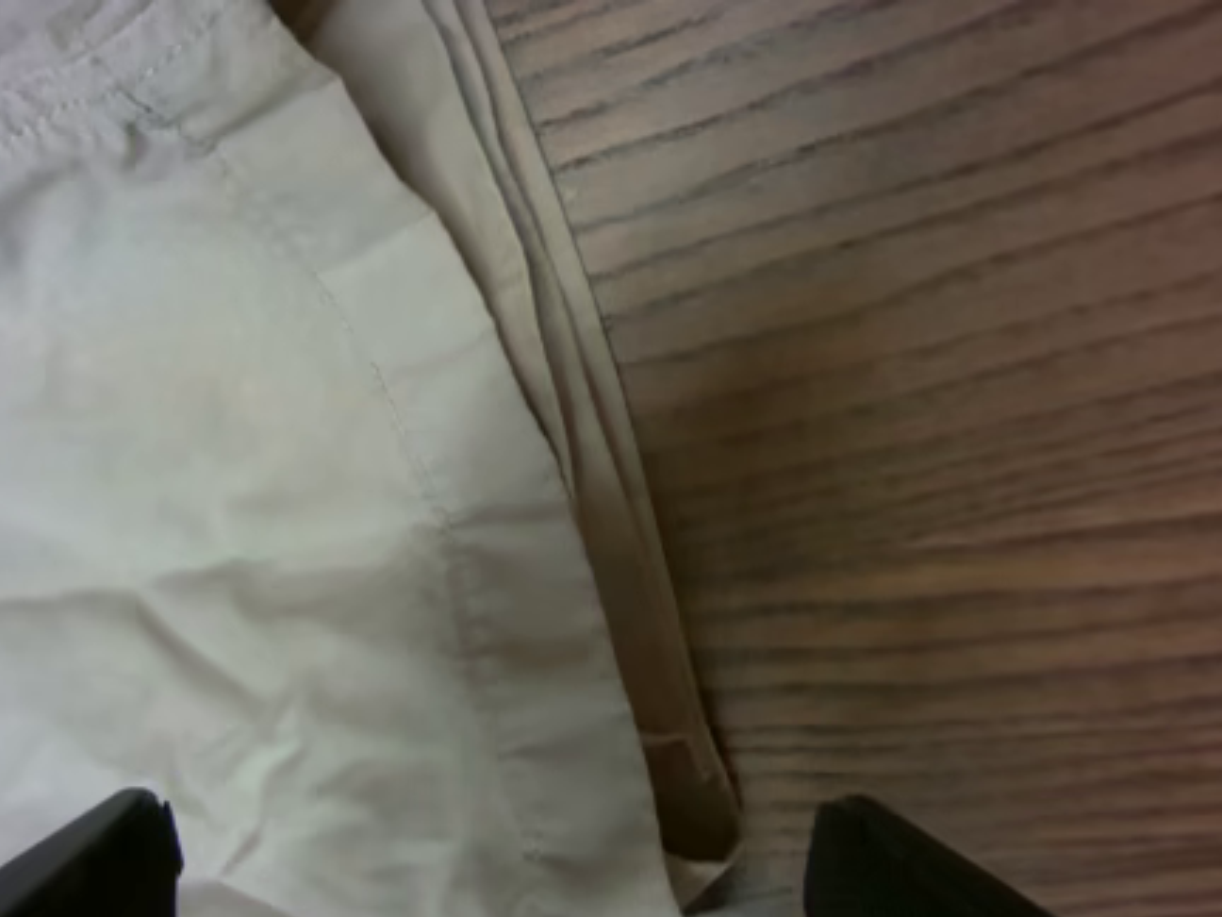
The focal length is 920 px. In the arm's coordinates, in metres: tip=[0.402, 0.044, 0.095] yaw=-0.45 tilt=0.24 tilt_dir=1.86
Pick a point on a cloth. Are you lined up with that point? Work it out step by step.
Cloth: pixel (86, 519)
Spot straight below the gripper: (571, 551)
Offset right in the picture ~ -0.113 m
Offset up in the picture ~ 0.001 m
Picture right, in the arm's axes = (cos(yaw), sin(yaw)) = (cos(-0.45), sin(-0.45)) = (0.900, -0.435)
Picture up, in the arm's axes = (-sin(yaw), cos(yaw)) = (0.435, 0.900)
Move = offset right * picture right + offset up * picture up = -0.113 * (0.900, -0.435) + 0.001 * (0.435, 0.900) = (-0.101, 0.050) m
New position = tip + move = (0.402, 0.044) + (-0.101, 0.050) = (0.301, 0.094) m
Length of the move = sqrt((-0.101)**2 + 0.050**2) = 0.113 m
Lined up (within 0.02 m)? 0.113 >= 0.02, so no
